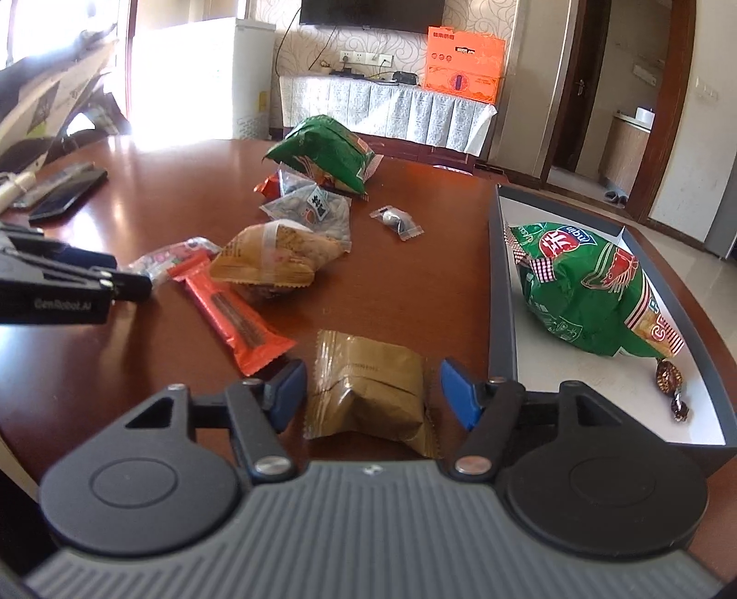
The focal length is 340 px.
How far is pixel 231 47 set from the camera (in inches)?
58.26

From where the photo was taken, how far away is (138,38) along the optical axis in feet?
4.71

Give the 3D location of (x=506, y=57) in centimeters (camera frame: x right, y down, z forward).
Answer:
(87.3, -148.9, 176.5)

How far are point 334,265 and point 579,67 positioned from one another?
3927 mm

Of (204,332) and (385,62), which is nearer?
(204,332)

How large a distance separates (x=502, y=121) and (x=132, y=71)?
8.699 ft

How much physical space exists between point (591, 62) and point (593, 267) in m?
3.96

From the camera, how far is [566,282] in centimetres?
17.4

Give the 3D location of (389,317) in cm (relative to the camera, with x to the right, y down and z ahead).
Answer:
(1.0, 2.2, 22.8)

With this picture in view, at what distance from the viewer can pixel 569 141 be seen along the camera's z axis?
10.076ft

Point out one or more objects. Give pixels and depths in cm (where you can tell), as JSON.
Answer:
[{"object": "tan foil snack packet", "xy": [366, 385], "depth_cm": 12.1}, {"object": "green bag", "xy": [590, 295], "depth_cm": 18.2}, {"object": "grey tray", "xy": [500, 295]}]

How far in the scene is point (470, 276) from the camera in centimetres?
28.0

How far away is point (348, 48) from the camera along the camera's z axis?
6.456ft

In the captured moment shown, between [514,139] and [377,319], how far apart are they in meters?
2.33

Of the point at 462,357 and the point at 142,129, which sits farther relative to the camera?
the point at 142,129

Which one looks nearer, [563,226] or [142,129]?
[563,226]

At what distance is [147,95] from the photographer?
5.620 ft

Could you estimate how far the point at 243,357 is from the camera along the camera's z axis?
6.75 inches
